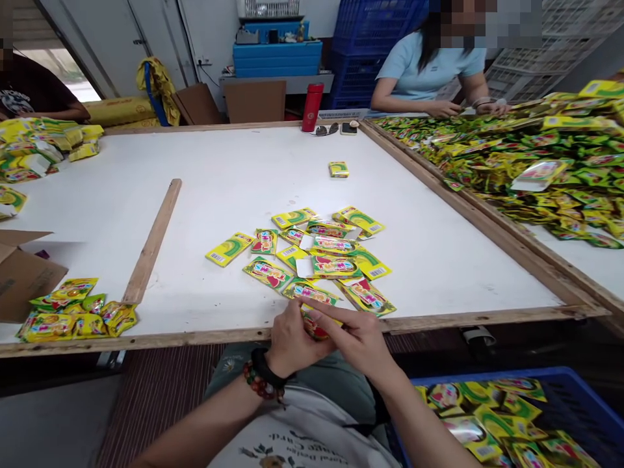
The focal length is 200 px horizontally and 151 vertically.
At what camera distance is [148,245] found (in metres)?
0.396

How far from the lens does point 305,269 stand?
0.409 metres

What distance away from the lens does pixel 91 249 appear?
14.51 inches

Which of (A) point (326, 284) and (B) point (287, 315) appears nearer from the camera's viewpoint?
(B) point (287, 315)

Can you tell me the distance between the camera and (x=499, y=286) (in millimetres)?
524

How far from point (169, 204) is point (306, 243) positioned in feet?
1.349

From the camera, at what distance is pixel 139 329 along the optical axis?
0.980 feet

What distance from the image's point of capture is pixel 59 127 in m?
0.514

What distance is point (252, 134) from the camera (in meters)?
0.909

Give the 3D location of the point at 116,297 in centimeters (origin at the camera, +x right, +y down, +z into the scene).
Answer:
(-38.8, 17.0, 32.4)

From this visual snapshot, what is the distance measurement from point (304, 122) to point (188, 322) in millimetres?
1108

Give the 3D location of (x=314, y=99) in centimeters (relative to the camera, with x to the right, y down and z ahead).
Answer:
(0.5, -73.5, 86.8)

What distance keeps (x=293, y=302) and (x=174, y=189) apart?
575mm

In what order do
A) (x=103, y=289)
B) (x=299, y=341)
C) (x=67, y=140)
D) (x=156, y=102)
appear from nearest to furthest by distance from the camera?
(x=299, y=341) < (x=103, y=289) < (x=67, y=140) < (x=156, y=102)

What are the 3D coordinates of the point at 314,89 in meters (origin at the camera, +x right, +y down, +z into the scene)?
(0.004, -0.767, 0.841)

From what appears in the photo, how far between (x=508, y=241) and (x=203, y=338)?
0.716 meters

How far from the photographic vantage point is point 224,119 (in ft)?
6.945

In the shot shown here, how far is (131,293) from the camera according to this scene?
0.317 meters

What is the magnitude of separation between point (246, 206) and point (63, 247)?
1.567 ft

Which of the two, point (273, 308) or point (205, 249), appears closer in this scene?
point (273, 308)

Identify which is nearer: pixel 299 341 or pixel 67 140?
pixel 299 341

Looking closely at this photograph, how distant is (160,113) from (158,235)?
6.267 ft

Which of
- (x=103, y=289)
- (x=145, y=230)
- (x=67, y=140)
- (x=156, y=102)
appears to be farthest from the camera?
(x=156, y=102)
